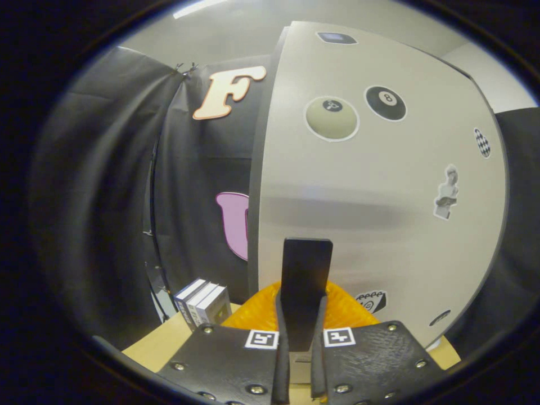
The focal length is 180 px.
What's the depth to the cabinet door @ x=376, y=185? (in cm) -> Approx. 12 cm
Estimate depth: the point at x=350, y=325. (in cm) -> Approx. 7 cm
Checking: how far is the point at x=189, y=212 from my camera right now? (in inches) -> Approx. 24 in
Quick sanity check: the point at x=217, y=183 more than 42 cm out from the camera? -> Yes
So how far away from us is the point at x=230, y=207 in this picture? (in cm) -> Approx. 56 cm
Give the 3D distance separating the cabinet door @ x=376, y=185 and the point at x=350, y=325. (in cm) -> Approx. 11 cm
